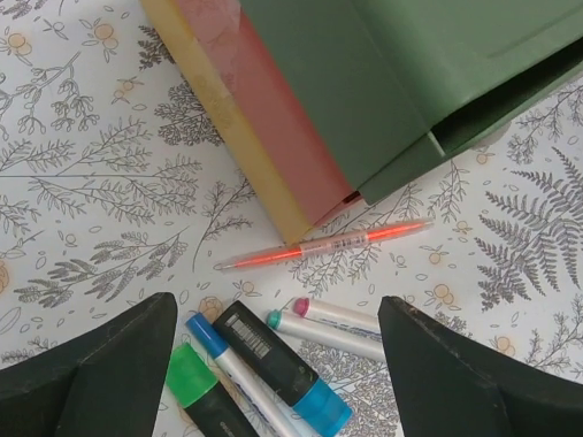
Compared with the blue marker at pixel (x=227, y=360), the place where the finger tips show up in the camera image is higher.
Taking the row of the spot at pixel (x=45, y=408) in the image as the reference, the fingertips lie above it.
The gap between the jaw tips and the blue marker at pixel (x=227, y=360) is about 5.9 inches.
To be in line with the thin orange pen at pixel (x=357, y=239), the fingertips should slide 2.1 inches right.
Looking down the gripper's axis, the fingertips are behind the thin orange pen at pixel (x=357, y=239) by 5.0 inches.
